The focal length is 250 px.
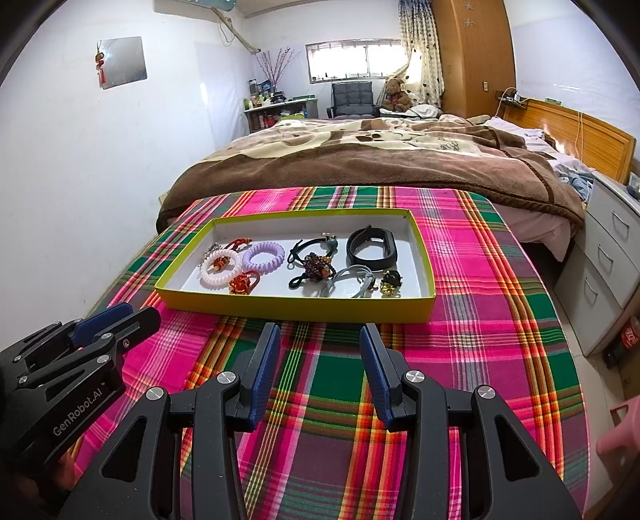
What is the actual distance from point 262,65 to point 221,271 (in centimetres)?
317.5

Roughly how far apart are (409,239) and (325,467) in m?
0.26

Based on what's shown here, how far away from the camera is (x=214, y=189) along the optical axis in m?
0.78

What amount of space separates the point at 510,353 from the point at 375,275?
0.16 metres

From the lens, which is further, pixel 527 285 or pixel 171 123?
pixel 171 123

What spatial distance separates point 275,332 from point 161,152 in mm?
1885

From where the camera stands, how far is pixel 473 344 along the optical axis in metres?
0.17

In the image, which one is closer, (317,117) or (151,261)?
(151,261)

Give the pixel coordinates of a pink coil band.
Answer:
[221,272]

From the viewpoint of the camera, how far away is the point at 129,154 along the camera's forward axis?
3.591ft

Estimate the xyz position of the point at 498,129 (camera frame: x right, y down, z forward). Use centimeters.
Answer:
(99.3, -77.1, 91.8)

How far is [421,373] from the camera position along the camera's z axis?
2.94 inches

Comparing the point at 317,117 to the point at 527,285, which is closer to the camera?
the point at 527,285

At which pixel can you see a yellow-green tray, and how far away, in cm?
(296, 310), 20.6 cm

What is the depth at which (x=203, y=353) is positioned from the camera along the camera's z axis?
0.655 ft

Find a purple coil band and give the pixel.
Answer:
(263, 255)

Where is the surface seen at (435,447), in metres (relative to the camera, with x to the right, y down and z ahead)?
(0.029, 0.044, 0.044)

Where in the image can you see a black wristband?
(372, 246)

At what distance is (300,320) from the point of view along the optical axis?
0.21 metres

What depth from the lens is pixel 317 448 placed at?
131mm

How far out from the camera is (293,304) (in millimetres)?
201
